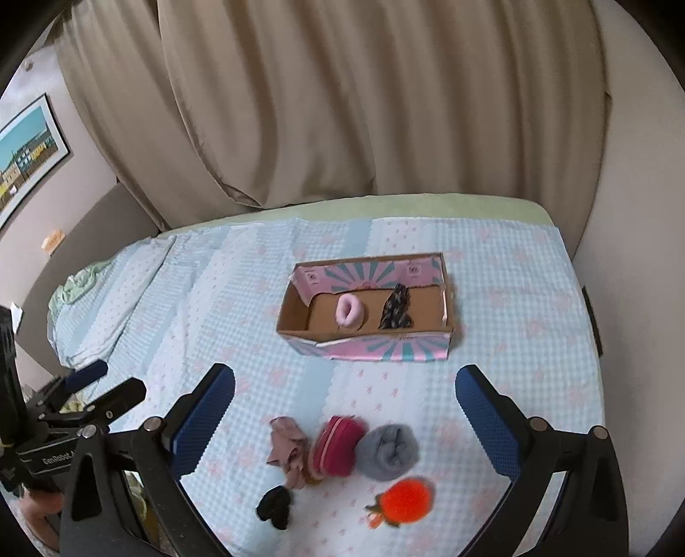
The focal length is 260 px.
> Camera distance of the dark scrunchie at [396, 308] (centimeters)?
49.7 centimeters.
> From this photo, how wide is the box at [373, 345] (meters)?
0.202 meters.
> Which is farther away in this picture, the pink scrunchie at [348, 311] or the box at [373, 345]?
The pink scrunchie.
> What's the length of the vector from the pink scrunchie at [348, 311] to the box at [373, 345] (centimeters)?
10.6 centimeters.
